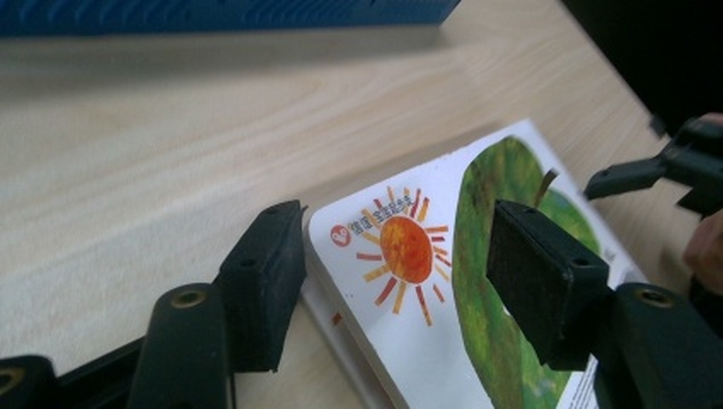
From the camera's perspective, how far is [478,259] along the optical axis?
154 mm

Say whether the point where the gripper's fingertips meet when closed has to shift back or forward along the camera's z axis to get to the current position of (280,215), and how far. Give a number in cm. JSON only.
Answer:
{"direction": "back", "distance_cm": 2.2}

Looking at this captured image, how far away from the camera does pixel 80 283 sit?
9.2cm

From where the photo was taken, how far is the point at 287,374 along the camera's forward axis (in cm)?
10.8

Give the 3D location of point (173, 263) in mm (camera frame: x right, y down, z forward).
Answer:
(-54, 17, 105)

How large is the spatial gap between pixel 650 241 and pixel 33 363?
35.2cm

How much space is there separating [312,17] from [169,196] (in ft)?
0.366

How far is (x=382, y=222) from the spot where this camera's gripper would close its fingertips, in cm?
2.6

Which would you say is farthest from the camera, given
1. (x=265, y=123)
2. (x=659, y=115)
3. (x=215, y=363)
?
(x=659, y=115)

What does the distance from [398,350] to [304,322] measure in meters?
0.032

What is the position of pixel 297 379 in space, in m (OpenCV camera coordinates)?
(-0.019, 0.051, 0.108)

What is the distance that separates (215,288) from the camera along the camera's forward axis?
2.67 inches

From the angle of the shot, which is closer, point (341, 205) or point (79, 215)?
point (79, 215)

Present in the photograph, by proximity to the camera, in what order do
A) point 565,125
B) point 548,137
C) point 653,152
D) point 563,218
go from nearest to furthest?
point 563,218 < point 548,137 < point 565,125 < point 653,152

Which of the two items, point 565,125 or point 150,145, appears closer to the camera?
point 150,145

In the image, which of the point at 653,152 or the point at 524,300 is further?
the point at 653,152

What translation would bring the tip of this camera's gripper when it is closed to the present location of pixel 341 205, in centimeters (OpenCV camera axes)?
(-1.6, -0.7, 1.6)

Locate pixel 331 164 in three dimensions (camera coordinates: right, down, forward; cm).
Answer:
(-1.2, -1.6, 15.1)

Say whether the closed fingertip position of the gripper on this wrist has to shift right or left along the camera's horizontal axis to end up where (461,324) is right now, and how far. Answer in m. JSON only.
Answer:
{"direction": "right", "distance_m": 0.027}

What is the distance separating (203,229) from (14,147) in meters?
0.052

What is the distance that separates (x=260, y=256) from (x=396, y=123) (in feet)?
0.420

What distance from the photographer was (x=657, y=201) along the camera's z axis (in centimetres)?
32.5

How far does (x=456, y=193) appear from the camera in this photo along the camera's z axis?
167mm

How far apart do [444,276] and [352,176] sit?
0.054 metres

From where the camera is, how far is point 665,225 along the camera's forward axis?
311mm

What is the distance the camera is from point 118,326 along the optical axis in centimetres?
9.2

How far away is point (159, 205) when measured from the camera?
0.360 ft
